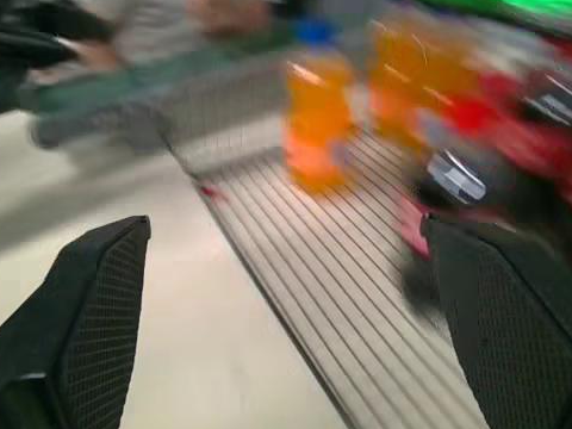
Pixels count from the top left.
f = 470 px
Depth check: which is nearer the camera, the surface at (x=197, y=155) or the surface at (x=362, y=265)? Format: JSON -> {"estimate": "surface at (x=362, y=265)"}
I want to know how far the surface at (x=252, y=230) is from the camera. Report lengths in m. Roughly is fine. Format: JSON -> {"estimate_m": 0.42}
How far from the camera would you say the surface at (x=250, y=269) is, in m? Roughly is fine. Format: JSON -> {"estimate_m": 0.38}
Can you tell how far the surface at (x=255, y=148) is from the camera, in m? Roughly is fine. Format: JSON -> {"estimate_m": 0.53}
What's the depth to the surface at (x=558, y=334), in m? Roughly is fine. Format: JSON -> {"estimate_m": 0.06}
